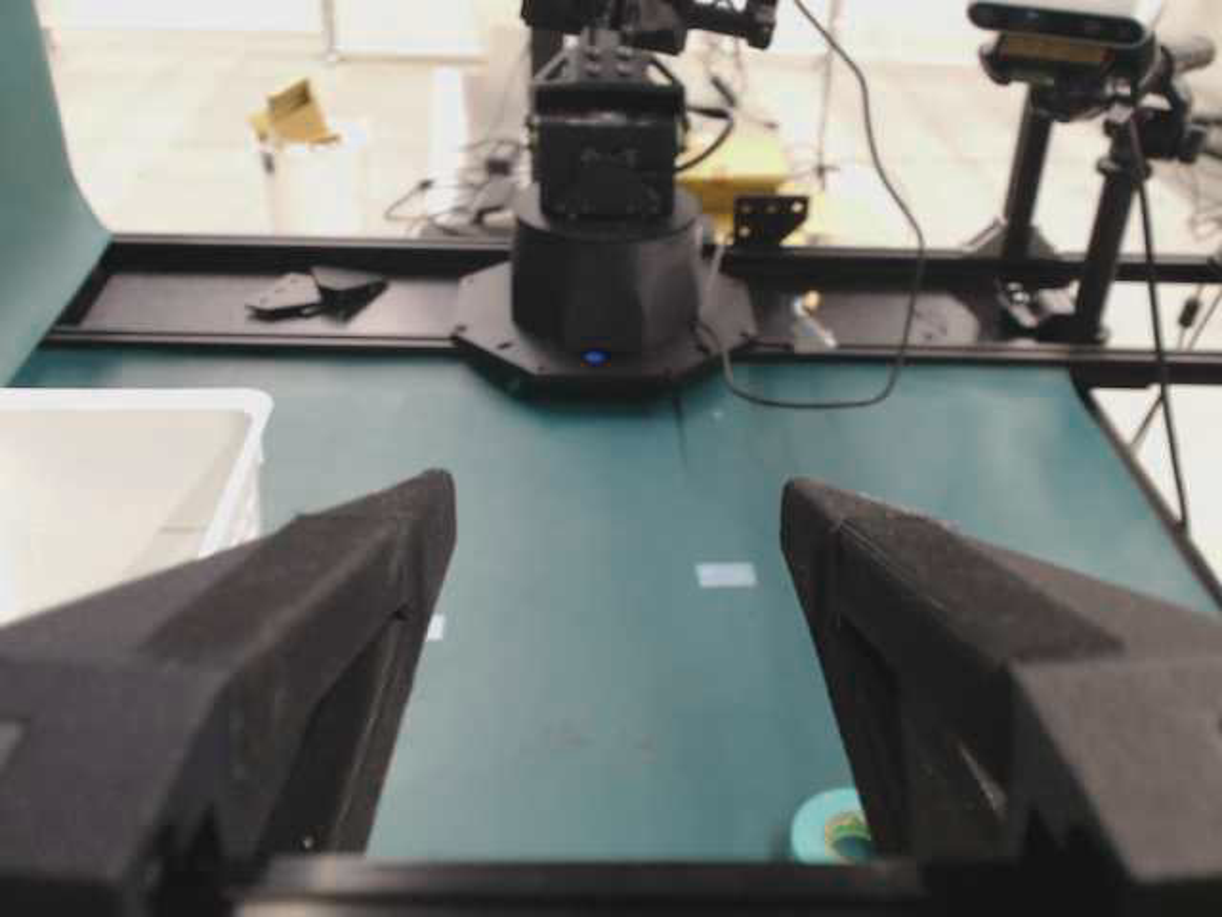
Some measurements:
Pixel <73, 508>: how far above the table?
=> Approx. 6.4 centimeters
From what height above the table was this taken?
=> Approx. 39.0 centimeters
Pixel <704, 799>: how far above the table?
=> Approx. 0.0 centimeters
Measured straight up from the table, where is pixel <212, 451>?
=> Approx. 9.3 centimeters
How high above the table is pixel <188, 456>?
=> Approx. 9.0 centimeters
